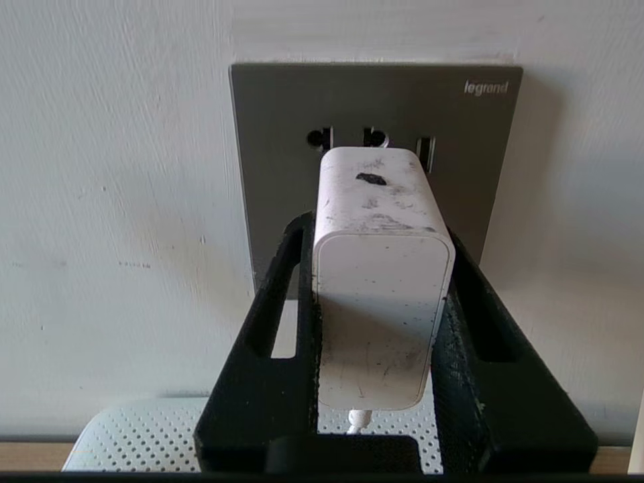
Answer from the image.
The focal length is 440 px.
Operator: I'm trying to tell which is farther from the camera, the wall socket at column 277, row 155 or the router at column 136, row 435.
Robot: My answer is the router.
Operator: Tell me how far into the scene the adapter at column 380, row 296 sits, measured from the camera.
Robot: Maybe 98 millimetres.
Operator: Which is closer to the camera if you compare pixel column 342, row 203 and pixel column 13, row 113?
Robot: The closer one is pixel column 342, row 203.
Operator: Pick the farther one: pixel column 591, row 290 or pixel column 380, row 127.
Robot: It would be pixel column 591, row 290.
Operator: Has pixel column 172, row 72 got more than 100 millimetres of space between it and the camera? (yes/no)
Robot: yes
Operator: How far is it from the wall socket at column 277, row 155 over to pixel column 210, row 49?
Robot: Roughly 41 millimetres.
